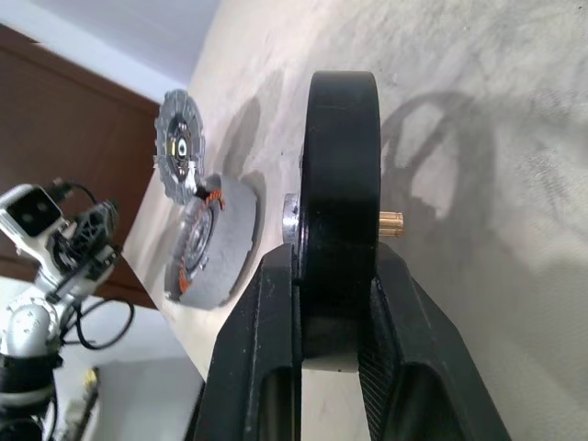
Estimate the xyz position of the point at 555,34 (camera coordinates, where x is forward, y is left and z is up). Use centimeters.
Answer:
(11.1, -8.2, 5.7)

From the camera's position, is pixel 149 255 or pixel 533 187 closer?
pixel 533 187

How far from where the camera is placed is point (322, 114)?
0.257 ft

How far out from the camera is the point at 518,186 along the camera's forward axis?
10.5 cm

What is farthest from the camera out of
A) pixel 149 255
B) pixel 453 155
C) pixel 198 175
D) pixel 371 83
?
pixel 149 255

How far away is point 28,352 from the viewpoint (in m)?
0.391

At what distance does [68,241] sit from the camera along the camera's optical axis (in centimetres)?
36.8

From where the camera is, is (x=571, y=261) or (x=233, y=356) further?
(x=571, y=261)

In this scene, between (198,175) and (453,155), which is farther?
(198,175)

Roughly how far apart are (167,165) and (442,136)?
24.5 cm

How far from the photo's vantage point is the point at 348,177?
0.071 meters

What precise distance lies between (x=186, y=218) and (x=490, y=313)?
0.827 feet

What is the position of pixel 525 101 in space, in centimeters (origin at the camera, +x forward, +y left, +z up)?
(11.2, -7.4, 3.7)

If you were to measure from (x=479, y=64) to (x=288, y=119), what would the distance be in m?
0.149

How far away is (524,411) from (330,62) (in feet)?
0.701

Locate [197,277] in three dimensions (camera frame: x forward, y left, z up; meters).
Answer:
(0.240, 0.061, -0.038)

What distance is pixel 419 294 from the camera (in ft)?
0.226

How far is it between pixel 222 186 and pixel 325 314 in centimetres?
19.5

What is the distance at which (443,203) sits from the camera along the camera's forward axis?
0.126 m

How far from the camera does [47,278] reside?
365mm

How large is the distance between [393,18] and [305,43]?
0.104 m

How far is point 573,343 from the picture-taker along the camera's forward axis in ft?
0.269

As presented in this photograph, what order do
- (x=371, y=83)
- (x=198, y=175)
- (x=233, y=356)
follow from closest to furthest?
1. (x=233, y=356)
2. (x=371, y=83)
3. (x=198, y=175)
